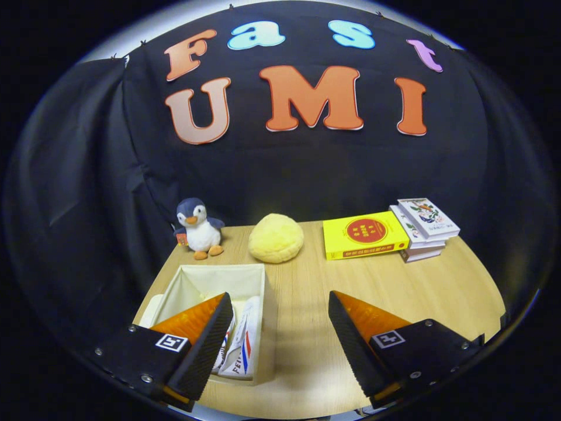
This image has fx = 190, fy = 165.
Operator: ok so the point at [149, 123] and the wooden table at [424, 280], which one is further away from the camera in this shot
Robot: The point at [149, 123]
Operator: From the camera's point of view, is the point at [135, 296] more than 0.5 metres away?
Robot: Yes
